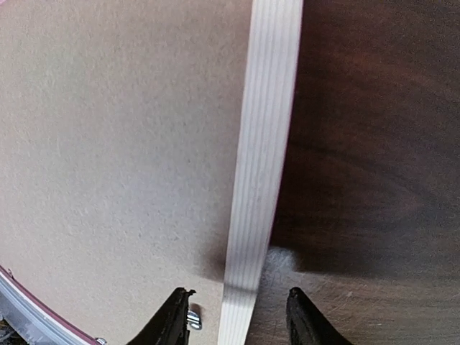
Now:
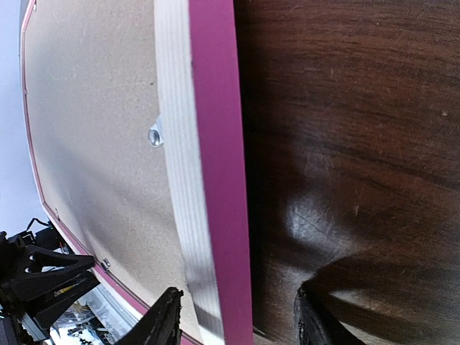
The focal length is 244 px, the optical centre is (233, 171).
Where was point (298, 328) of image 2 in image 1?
on the gripper
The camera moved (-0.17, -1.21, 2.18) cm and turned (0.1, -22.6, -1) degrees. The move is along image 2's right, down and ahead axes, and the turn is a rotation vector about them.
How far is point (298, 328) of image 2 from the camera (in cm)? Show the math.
In image 1: it moves with the camera, so can't triangulate
Estimated depth ~ 8.3 cm
